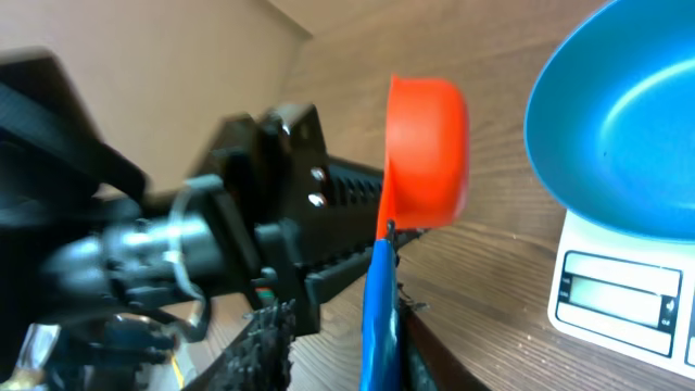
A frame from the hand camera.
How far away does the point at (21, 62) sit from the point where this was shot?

12.9 centimetres

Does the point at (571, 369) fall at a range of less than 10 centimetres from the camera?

No

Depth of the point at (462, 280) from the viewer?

35.7 centimetres

